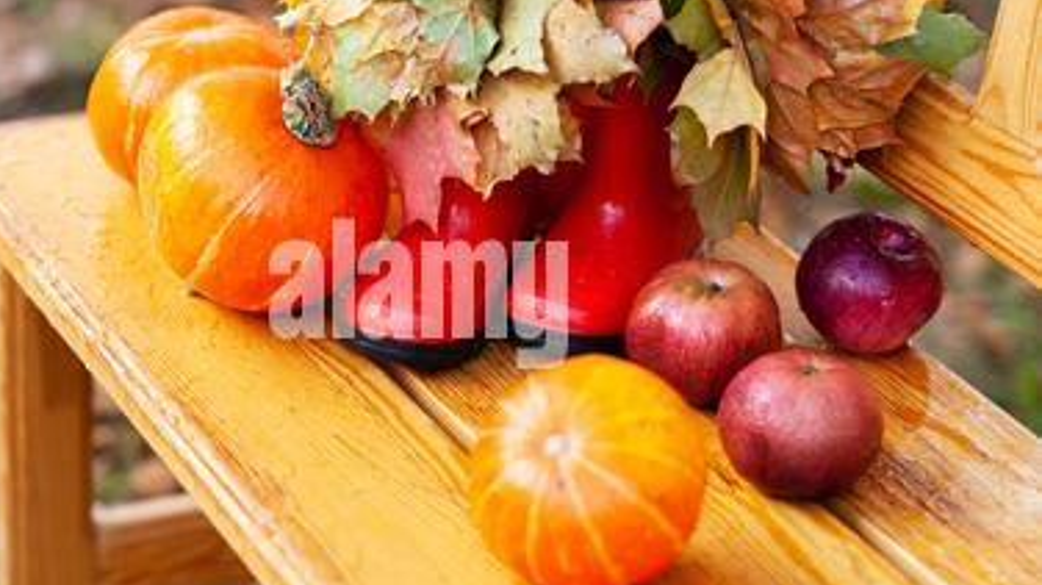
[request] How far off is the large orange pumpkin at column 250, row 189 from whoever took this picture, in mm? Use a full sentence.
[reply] The estimated depth of the large orange pumpkin at column 250, row 189 from the camera is 1432 millimeters.
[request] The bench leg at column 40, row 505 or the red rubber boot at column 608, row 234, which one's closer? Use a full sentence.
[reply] In the comparison between the red rubber boot at column 608, row 234 and the bench leg at column 40, row 505, the closer to the camera is the red rubber boot.
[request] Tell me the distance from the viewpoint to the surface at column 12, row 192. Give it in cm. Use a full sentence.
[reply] The range from the camera to the surface at column 12, row 192 is 160.7 centimeters.
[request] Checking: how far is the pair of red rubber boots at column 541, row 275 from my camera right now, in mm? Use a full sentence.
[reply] The camera sees the pair of red rubber boots at column 541, row 275 at a depth of 1471 millimeters.
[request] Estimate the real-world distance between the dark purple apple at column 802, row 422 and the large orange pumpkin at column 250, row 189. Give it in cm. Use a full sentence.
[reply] Measured point to point, the dark purple apple at column 802, row 422 and the large orange pumpkin at column 250, row 189 are 28.8 centimeters apart.
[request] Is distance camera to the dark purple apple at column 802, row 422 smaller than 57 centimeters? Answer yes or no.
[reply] no
